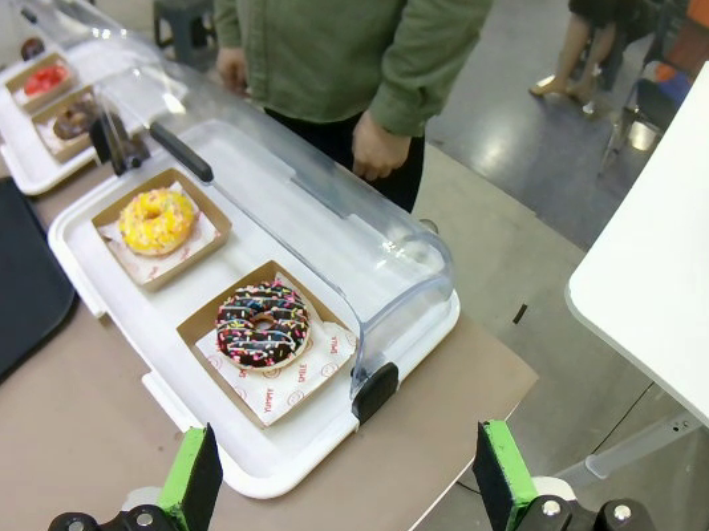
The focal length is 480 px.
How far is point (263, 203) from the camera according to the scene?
0.370 m

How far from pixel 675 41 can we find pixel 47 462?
2.641 metres

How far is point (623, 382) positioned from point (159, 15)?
246.7 centimetres

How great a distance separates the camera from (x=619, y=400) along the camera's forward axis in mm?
1362

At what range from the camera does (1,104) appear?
0.741 metres

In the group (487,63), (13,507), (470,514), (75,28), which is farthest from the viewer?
(487,63)

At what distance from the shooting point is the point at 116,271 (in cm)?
52.8

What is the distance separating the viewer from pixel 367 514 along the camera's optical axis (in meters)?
0.399

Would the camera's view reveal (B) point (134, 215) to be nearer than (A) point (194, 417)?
No

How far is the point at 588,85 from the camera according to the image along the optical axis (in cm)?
229.8

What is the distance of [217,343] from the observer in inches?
17.96

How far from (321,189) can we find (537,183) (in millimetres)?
1765

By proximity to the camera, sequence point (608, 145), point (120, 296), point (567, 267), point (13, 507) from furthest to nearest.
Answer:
1. point (608, 145)
2. point (567, 267)
3. point (120, 296)
4. point (13, 507)

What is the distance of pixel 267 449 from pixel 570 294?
0.402 metres

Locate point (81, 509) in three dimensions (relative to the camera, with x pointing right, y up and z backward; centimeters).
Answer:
(-27.4, -23.6, -37.8)

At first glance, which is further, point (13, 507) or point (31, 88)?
point (31, 88)

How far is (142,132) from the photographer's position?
2.161 ft

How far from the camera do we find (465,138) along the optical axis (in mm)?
2075

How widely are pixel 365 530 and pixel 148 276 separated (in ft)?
1.190

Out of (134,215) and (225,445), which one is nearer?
(225,445)

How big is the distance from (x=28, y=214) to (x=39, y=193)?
0.116ft

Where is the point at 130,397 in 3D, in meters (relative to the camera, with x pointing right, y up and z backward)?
(-0.235, -0.135, -0.451)

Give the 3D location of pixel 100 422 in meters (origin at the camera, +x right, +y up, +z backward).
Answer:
(-0.266, -0.160, -0.432)
